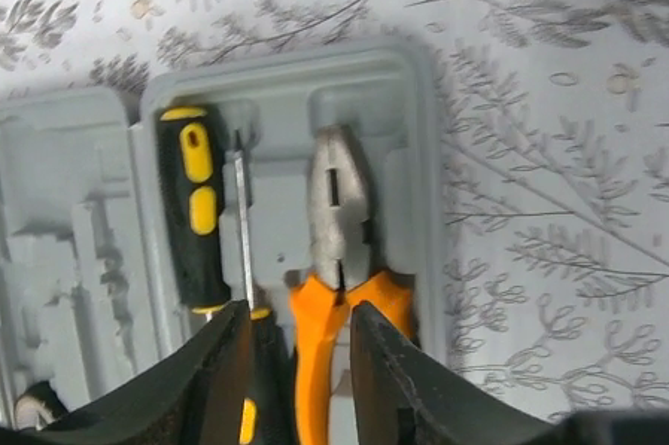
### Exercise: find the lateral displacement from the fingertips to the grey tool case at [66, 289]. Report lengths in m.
0.117 m left

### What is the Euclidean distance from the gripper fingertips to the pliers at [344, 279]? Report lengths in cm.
around 6.8 cm

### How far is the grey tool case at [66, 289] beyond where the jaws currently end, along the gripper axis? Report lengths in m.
around 0.086 m

